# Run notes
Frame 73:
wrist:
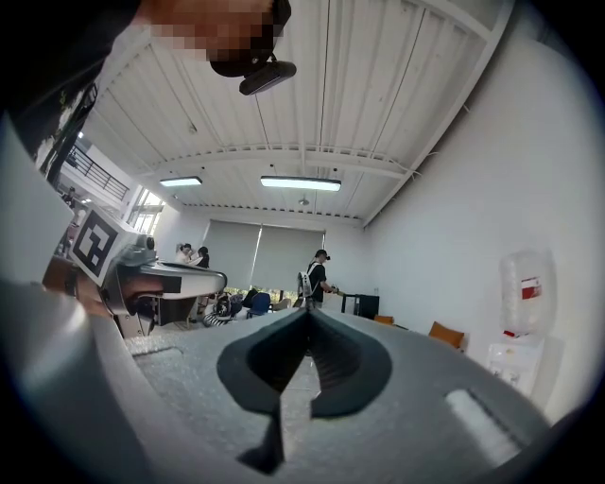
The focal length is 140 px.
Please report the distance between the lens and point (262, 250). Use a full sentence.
From the viewpoint of this photo, point (262, 250) is 400 centimeters away.
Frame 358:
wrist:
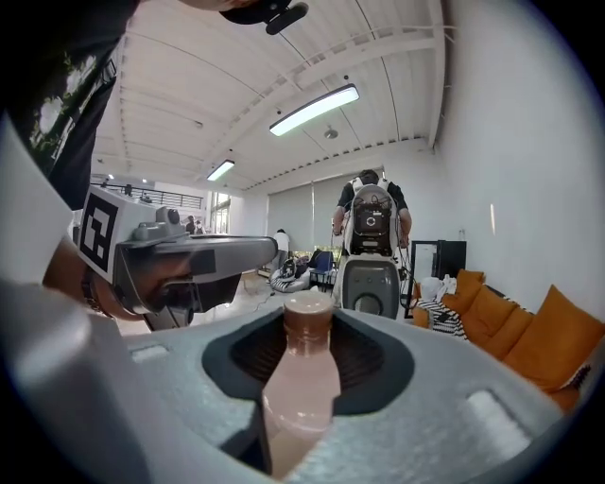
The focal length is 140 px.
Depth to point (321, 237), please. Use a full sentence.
Along the camera's viewing axis, point (321, 237) is 374 centimeters out.
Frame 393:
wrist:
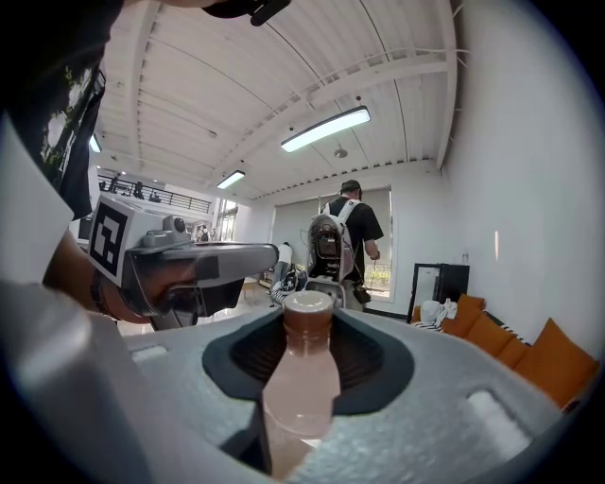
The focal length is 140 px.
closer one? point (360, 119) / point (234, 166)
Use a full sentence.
Comparing point (360, 119) and point (234, 166), the smaller distance from the camera belongs to point (360, 119).
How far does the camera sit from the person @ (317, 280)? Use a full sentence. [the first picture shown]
The distance from the camera to the person @ (317, 280) is 246 centimeters.
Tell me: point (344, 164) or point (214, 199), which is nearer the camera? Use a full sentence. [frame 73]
Looking at point (344, 164) and point (214, 199), the camera sits closer to point (344, 164).
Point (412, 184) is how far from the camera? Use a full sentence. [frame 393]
Looking through the camera, point (412, 184) is about 239 centimeters away.
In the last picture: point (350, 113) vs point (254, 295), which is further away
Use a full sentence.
Of point (350, 113) and point (254, 295), the camera is farther from point (254, 295).
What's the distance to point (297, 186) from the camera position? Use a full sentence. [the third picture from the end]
Along the camera's viewing axis, point (297, 186) is 220 centimeters out.
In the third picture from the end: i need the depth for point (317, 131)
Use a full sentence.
The estimated depth of point (317, 131) from the camera is 163 centimeters.
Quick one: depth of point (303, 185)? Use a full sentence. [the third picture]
The camera is separated from point (303, 185) by 408 centimeters.
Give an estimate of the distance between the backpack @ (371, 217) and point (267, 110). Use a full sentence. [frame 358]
Between the backpack @ (371, 217) and point (267, 110), the distance is 203 centimeters.
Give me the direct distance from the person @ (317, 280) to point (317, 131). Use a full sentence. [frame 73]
distance from the person @ (317, 280) to point (317, 131) is roughly 231 centimeters
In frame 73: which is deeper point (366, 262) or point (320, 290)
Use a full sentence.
Measured from the camera, the farther of point (366, 262) and point (320, 290) is point (366, 262).
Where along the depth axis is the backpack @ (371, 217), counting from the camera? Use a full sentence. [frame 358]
The distance between the lens and the backpack @ (371, 217) is 84 centimeters.
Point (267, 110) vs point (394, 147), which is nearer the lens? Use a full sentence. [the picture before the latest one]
Weighing point (267, 110) against point (394, 147) for camera distance, the nearer is point (267, 110).
